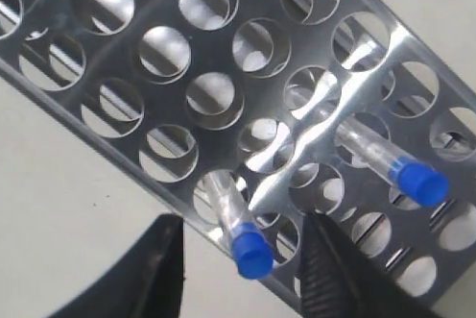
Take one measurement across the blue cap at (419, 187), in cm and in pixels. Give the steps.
Real size ≈ 1.1 cm
Edge pixels: (412, 198), (432, 169)
Size in pixels = √((432 − 412)² + (198 − 169)²) = 35 px
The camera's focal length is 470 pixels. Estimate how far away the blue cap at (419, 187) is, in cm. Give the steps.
Depth = focal length × real size / size in pixels = 470 × 1.1 / 35 = 14.8 cm
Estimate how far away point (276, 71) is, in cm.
17.5
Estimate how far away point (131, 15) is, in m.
0.167
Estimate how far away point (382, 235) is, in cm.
18.9
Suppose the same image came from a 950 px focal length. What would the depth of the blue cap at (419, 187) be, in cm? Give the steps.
Depth = focal length × real size / size in pixels = 950 × 1.1 / 35 = 29.9 cm
